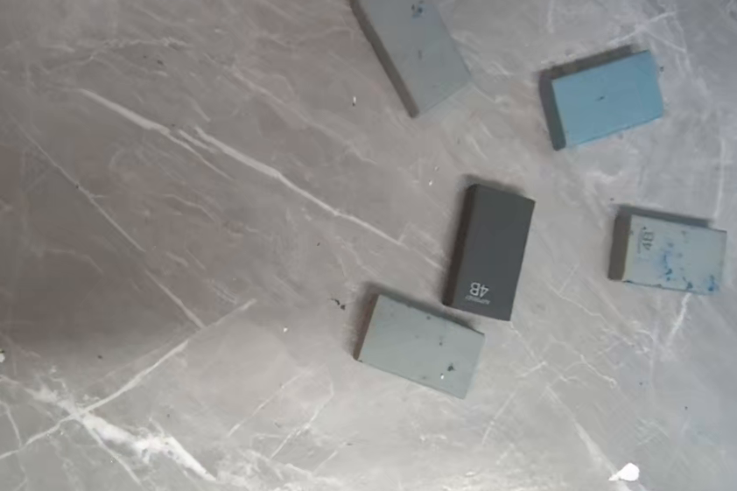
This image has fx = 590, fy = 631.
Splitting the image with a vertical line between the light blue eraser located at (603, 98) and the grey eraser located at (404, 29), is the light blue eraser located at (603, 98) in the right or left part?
Right

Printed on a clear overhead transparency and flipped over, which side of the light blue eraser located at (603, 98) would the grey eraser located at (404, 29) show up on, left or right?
Right

